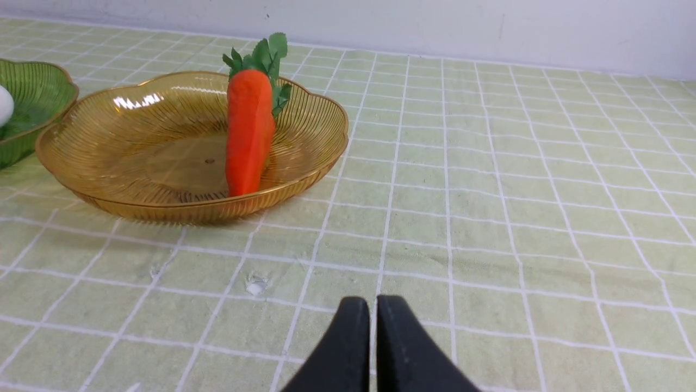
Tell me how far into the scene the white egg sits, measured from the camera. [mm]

Around 463 mm.

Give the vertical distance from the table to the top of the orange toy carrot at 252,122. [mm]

Around 76 mm.

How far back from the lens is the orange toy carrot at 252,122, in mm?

Around 402 mm.

